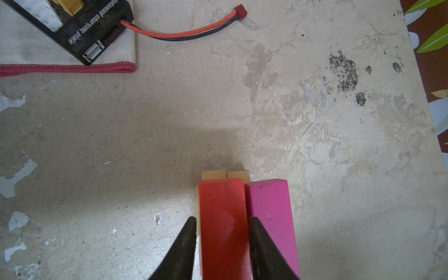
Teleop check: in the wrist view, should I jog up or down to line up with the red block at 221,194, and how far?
Up by 19 mm
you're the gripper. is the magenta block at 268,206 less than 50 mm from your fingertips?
Yes
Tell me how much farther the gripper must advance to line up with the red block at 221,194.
7 mm
